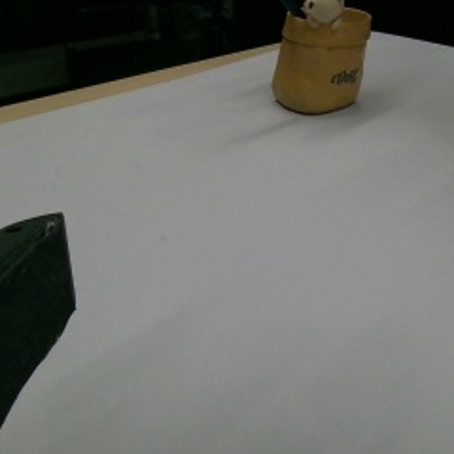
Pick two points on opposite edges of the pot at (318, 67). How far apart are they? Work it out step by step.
True span ≈ 7.2 cm
Opposite edges: (281, 52), (361, 67)
Span in pixels = sqrt((361 - 281)^2 + (67 - 52)^2) = 81 px
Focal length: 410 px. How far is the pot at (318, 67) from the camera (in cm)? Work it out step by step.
Depth = focal length * true span / span in pixels = 410 * 7.2 / 81 = 36.4 cm
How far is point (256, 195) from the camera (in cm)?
26.9
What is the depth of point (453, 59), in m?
0.534
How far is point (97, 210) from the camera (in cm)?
25.4
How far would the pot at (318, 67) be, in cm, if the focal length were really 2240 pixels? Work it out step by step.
Depth = focal length * true span / span in pixels = 2240 * 7.2 / 81 = 199.1 cm
